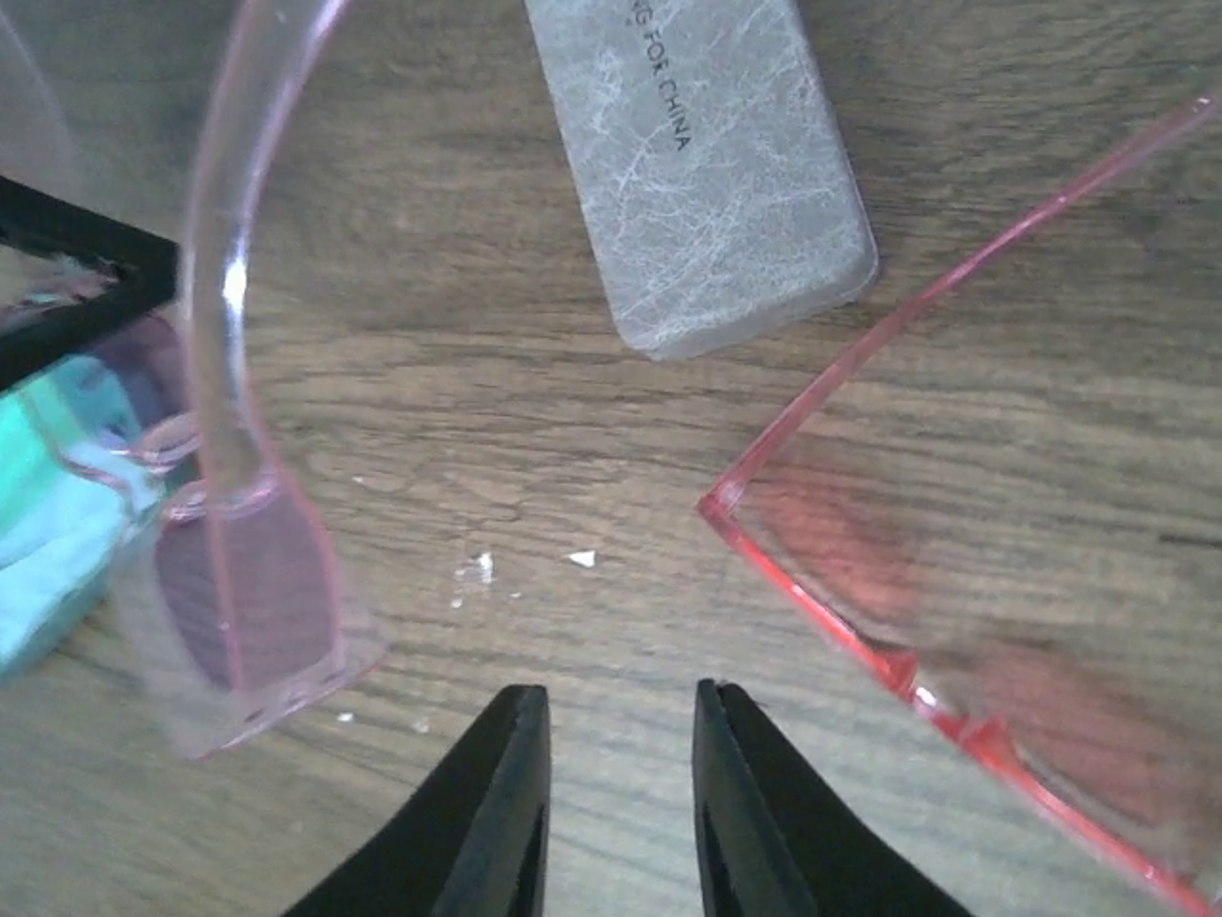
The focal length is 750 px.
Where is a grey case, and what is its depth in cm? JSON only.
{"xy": [722, 211], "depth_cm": 18.3}
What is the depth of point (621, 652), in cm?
23.2
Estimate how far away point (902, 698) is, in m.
0.20
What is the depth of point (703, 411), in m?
0.22
